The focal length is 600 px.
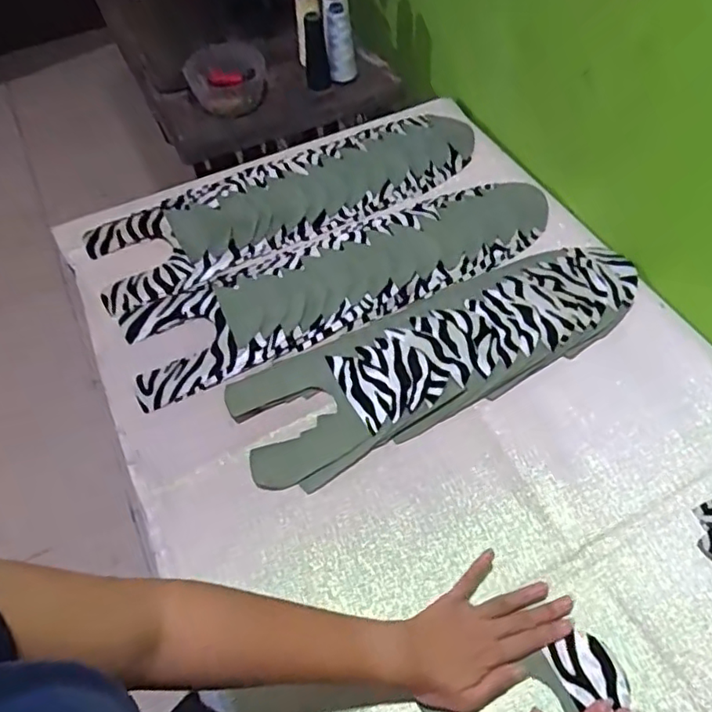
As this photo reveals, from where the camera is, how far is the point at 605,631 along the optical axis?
0.49 meters

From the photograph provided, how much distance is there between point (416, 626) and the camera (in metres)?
0.47

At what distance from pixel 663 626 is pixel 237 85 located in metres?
0.89

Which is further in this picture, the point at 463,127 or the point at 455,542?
the point at 463,127

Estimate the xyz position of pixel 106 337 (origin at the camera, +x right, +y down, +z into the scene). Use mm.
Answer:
(-282, -20, 712)

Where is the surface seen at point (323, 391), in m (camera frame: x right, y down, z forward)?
(-0.034, 0.039, 0.656)

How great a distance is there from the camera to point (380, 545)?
55.0 cm

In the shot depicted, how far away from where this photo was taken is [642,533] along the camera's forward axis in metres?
0.53

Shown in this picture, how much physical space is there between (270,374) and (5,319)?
1218 millimetres

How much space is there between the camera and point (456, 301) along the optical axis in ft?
2.33

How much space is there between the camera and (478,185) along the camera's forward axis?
0.84 m

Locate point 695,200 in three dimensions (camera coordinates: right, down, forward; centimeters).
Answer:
(37.3, -17.0, 63.9)

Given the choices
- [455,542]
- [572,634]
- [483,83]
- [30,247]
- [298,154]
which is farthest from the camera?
[30,247]

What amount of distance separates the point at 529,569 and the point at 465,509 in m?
0.08

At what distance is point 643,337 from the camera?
65.7 centimetres

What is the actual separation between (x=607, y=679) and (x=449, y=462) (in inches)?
8.97

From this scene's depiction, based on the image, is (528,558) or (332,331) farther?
(332,331)

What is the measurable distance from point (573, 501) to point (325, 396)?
0.28 metres

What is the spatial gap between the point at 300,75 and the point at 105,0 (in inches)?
17.98

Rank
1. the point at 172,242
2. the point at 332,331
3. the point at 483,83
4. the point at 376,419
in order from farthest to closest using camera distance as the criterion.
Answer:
the point at 483,83 > the point at 172,242 > the point at 332,331 > the point at 376,419

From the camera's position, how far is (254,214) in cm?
81.9

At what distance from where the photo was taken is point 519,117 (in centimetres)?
94.5

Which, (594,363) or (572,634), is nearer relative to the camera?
(572,634)
